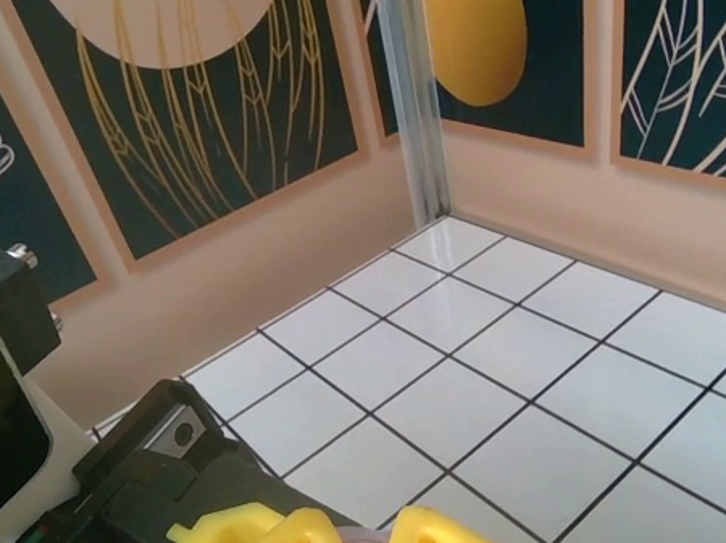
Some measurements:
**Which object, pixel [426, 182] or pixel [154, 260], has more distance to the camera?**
That would be pixel [426, 182].

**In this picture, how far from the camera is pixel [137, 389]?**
The depth is 711 mm.

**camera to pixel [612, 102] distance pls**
Maybe 626 mm.

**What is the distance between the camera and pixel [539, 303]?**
654 mm from the camera.

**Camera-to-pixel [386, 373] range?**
612 mm, roughly.

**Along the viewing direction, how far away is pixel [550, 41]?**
It's roughly 650 mm from the lens.

